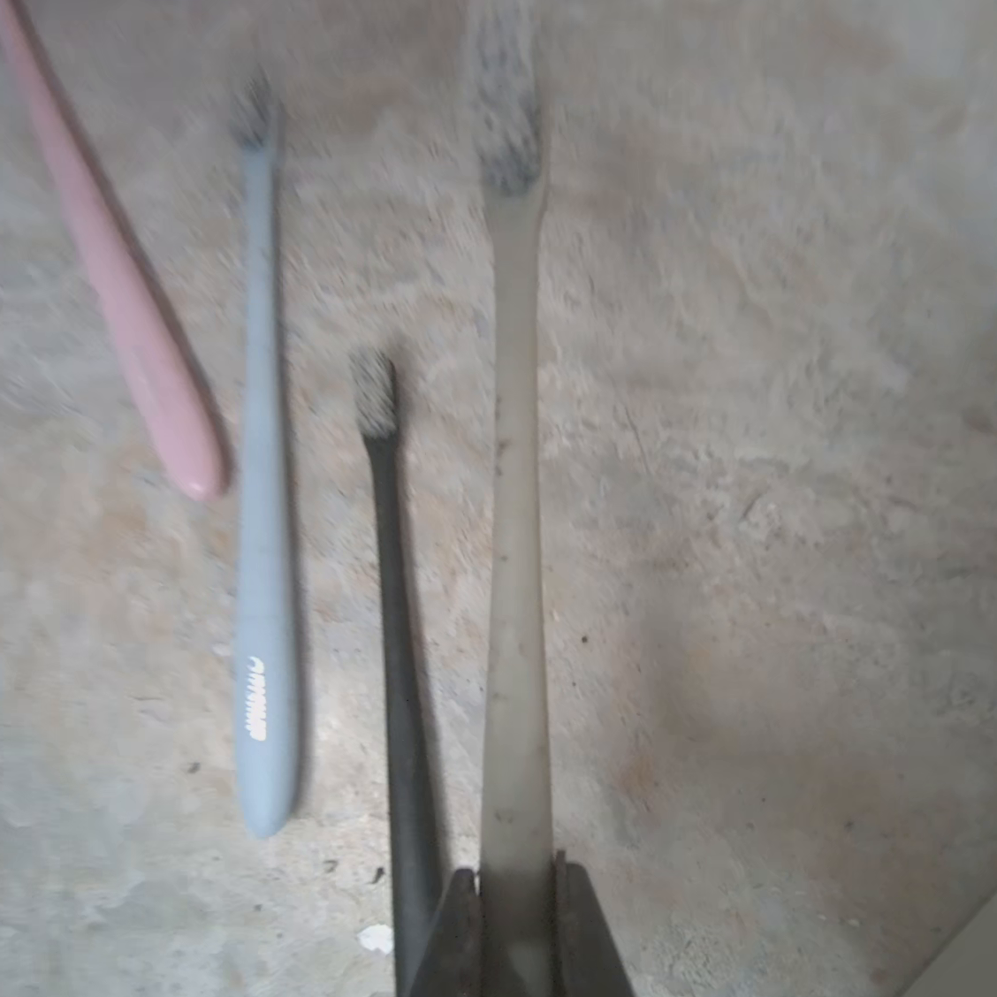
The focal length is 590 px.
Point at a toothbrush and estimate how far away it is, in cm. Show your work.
Position in the image: (267, 623)
Endpoints: (252, 84), (269, 834)
Size in pixels = √((269 − 252)² + (834 − 84)²) = 750 px
Physical size ≈ 19.4 cm
Distance = focal length × physical size ÷ size in pixels = 590 × 19.4 ÷ 750 = 15.3 cm
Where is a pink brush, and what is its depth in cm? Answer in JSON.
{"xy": [148, 351], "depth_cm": 16.5}
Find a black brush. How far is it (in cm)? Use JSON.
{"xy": [414, 837], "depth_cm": 14.4}
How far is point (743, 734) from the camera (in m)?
0.143
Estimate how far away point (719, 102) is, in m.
0.157
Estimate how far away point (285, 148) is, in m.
0.169
